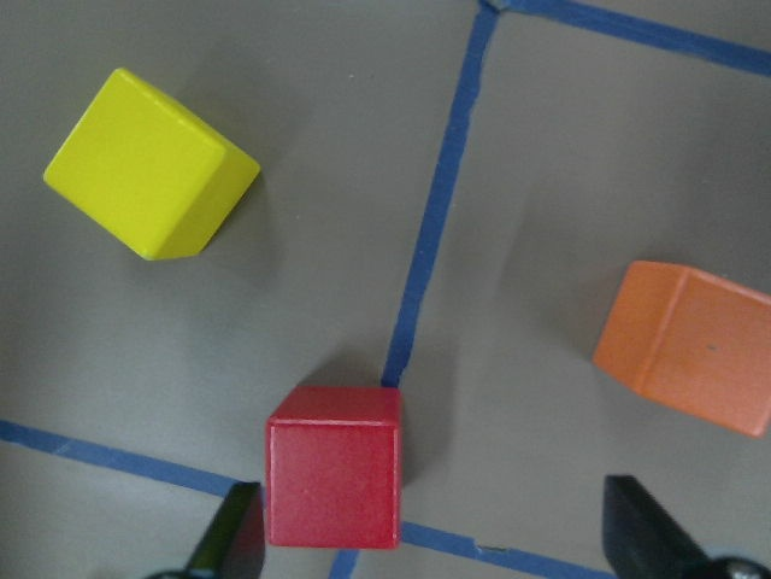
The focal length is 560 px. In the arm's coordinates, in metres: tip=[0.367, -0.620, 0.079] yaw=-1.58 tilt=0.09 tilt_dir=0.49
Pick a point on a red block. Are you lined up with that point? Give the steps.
Red block: at (333, 439)
Where the gripper would land: (423, 411)
Gap right in the picture ≈ -0.033 m
Gap up in the picture ≈ 0.003 m
Picture right, in the arm's axes = (cos(yaw), sin(yaw)) = (cos(-1.58), sin(-1.58)) = (-0.009, -1.000)
Picture up, in the arm's axes = (-sin(yaw), cos(yaw)) = (1.000, -0.009)
Move = gap right * picture right + gap up * picture up = -0.033 * (-0.009, -1.000) + 0.003 * (1.000, -0.009) = (0.003, 0.033) m
Goal = tip + move = (0.367, -0.620) + (0.003, 0.033) = (0.370, -0.587) m
Length of the move = sqrt(0.003^2 + 0.033^2) = 0.033 m
Lined up (within 0.02 m)? 0.033 >= 0.02, so no
